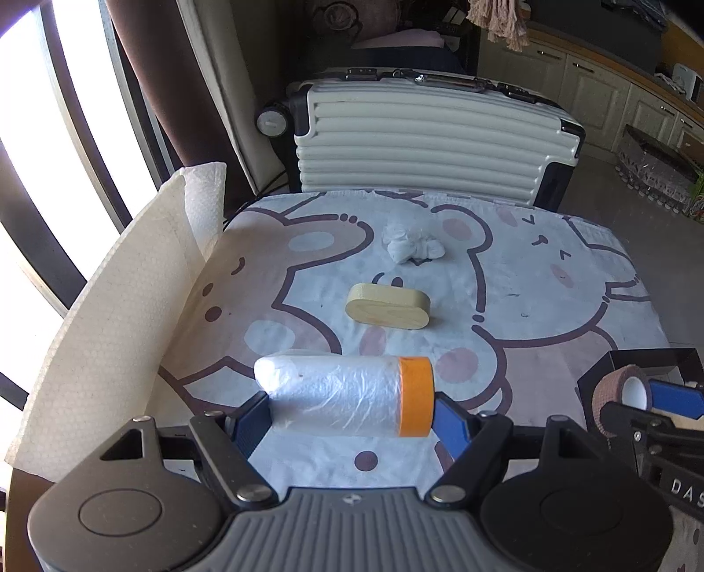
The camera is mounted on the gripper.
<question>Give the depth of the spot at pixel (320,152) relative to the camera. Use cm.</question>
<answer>47.4 centimeters.</answer>
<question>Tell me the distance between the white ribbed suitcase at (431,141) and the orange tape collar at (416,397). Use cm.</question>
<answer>44.2 centimeters.</answer>
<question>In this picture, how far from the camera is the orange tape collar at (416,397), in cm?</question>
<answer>13.8 centimeters.</answer>
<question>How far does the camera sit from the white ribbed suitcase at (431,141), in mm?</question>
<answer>439 millimeters.</answer>
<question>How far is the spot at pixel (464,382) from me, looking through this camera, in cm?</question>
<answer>32.6 centimeters.</answer>
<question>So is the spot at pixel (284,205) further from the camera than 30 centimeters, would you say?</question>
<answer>Yes.</answer>
